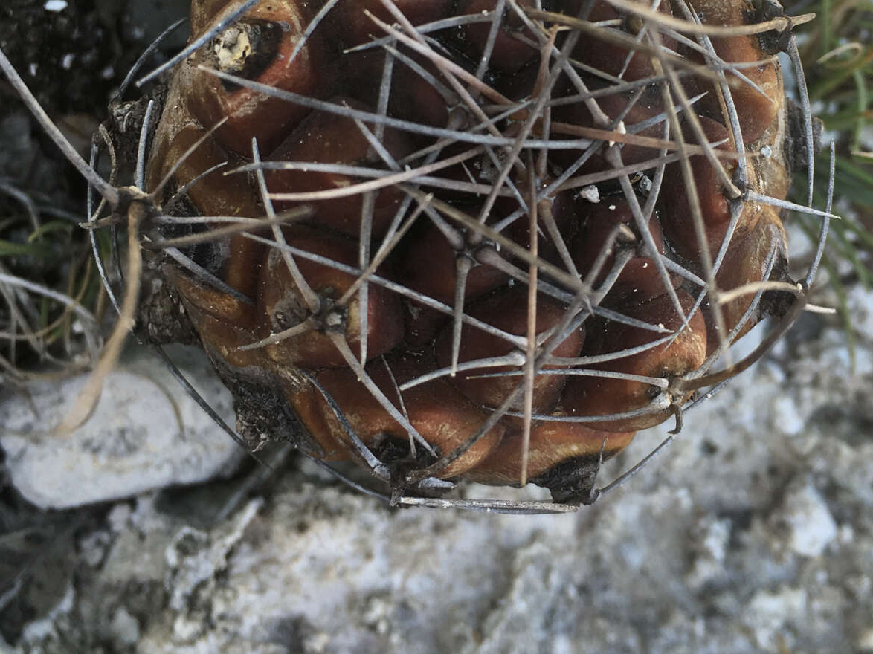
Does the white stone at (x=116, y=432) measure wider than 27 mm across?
no
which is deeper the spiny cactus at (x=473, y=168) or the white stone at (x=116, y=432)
white stone
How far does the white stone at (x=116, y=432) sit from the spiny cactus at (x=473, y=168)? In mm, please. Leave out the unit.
76
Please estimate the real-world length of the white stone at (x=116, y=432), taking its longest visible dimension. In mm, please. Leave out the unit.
30
